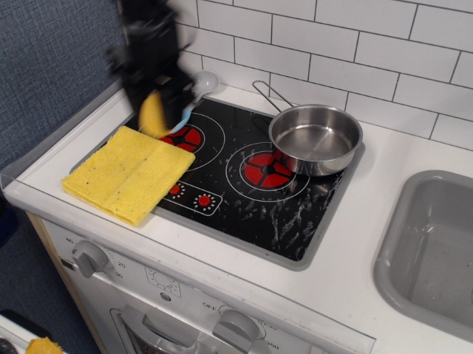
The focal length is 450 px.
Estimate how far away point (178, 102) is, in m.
0.429
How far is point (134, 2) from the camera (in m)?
0.368
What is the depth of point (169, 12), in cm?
40.2
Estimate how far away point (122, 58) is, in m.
0.429
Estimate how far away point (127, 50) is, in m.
0.439
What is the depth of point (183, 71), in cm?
41.4
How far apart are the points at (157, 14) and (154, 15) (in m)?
0.007
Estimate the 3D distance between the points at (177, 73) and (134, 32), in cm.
5.4
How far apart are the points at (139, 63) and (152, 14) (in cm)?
5.4
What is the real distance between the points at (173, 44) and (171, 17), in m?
0.027
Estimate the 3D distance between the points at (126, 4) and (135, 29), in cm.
2.1
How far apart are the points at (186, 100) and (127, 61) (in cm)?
6.8
